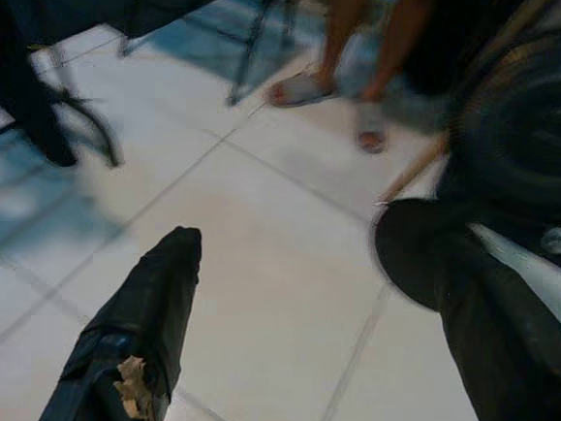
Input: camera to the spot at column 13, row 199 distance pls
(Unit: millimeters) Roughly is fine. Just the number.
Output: 859
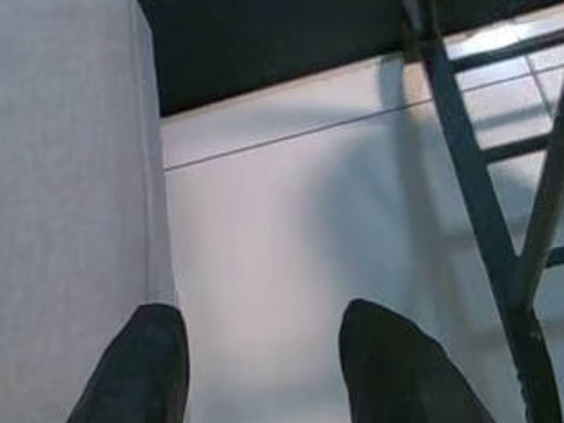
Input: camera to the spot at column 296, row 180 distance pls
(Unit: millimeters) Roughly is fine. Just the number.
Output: 843
